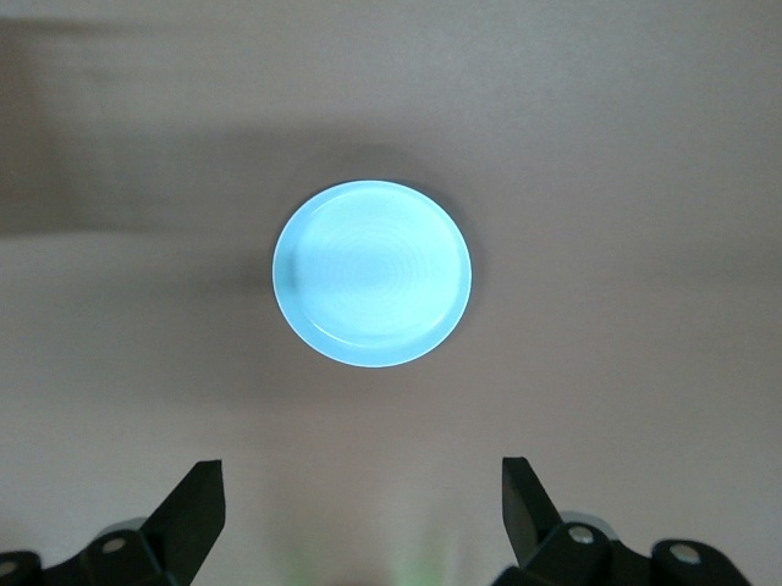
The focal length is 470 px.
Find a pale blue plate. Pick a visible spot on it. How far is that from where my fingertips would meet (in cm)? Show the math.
Where the fingertips would meet: pixel (362, 466), depth ≈ 16.4 cm
Pale blue plate: pixel (373, 275), depth ≈ 45.4 cm
Forward = object depth - fingertip depth = 45.4 - 16.4 = 29.0 cm
Right of the fingertips ≈ -0.9 cm
Down from the fingertips ≈ -7.9 cm
Straight-line distance = sqrt(forward^2 + right^2 + down^2) = sqrt(29.0^2 + (-0.9)^2 + (-7.9)^2) = 30.1 cm
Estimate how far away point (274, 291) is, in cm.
46.3
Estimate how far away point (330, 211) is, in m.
0.430
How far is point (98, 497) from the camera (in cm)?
56.7
